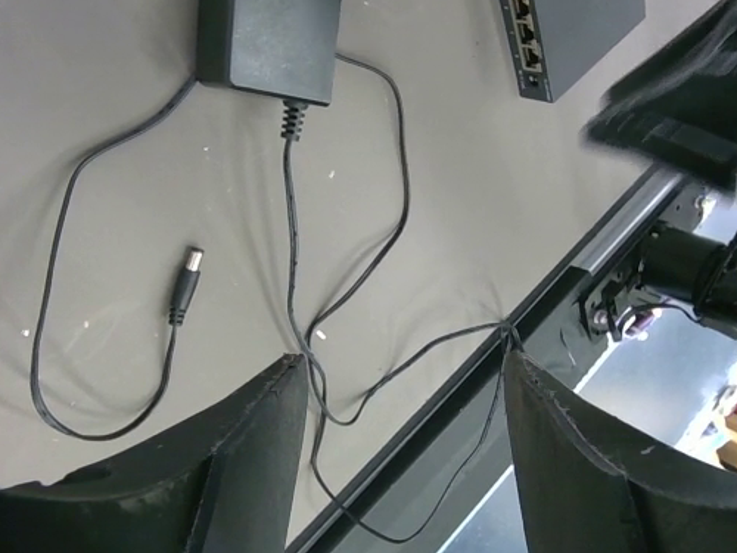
lens-to-surface at (652, 456) distance - 3.1 in
distance between the surface at (438, 170) and the surface at (613, 329) - 11.4 in
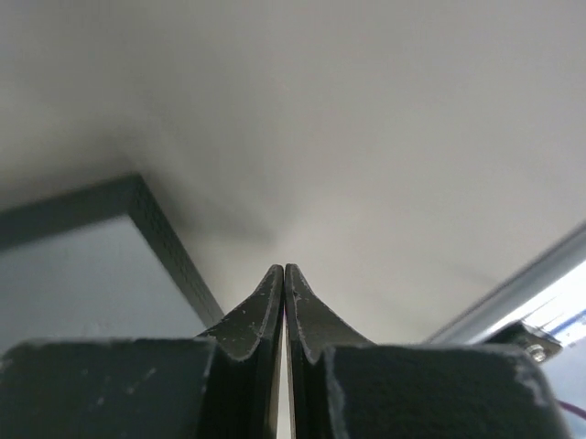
lens-to-surface at (224, 114) distance - 4.7 in
distance between the surface at (182, 178) and the surface at (247, 106) - 1.4 in
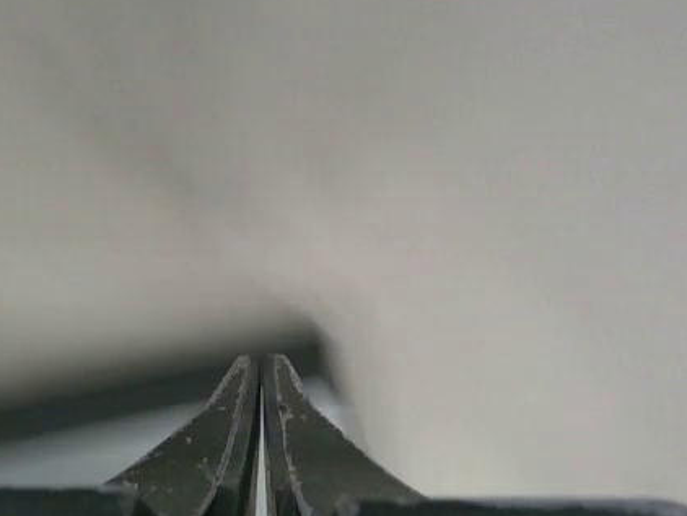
lens-to-surface at (277, 28) distance - 5.9 in
distance between the surface at (88, 192) and the surface at (173, 293) - 1.6 in
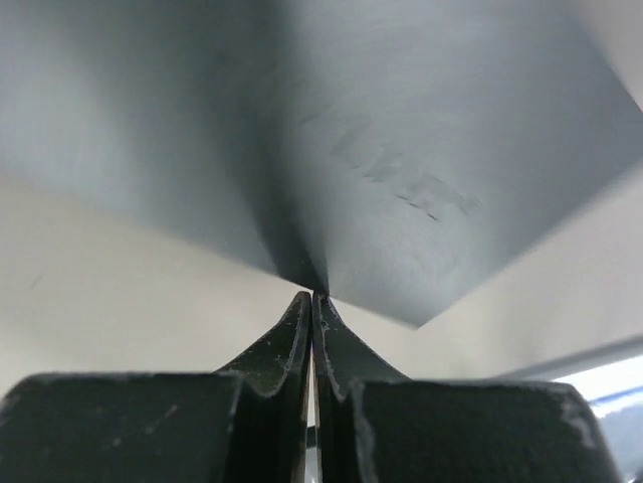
lens-to-surface at (496, 250) distance - 6.8 in
distance between the surface at (442, 260) and the surface at (123, 147) - 5.1 in
